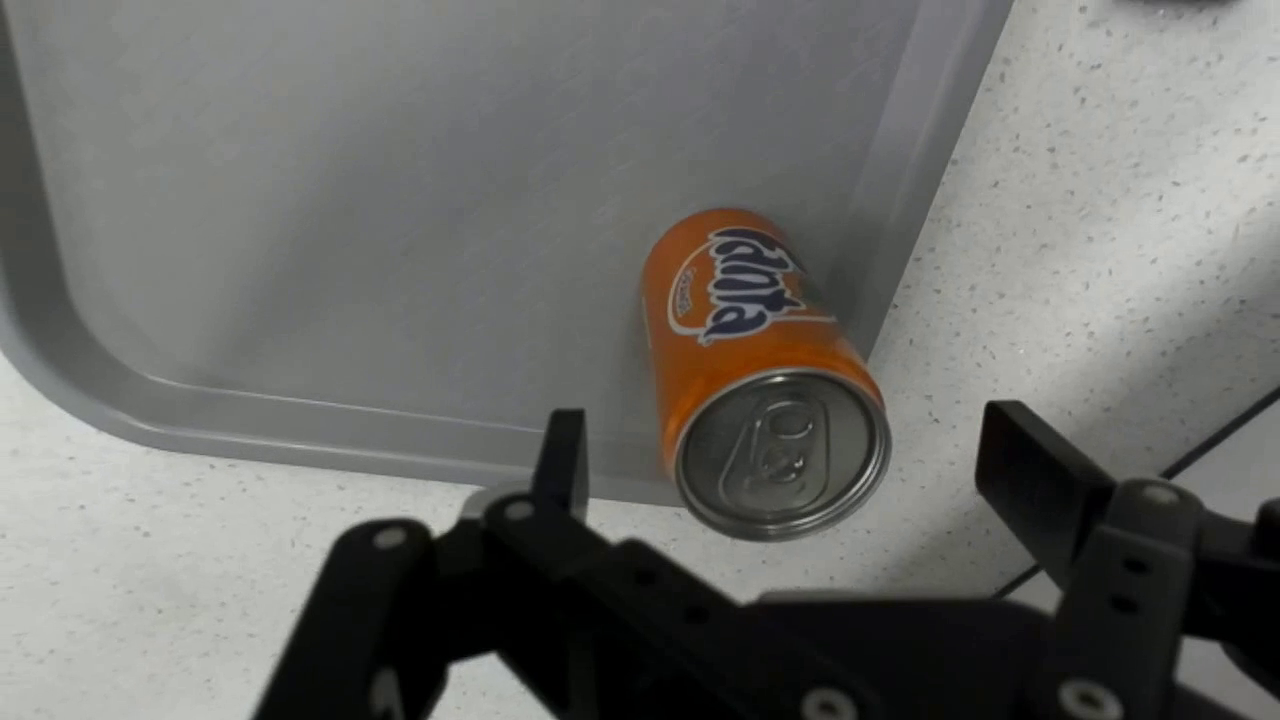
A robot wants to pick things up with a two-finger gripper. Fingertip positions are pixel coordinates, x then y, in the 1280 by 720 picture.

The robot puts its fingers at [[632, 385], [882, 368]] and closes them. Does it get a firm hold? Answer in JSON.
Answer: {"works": true}

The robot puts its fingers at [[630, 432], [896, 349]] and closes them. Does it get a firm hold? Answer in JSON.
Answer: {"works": true}

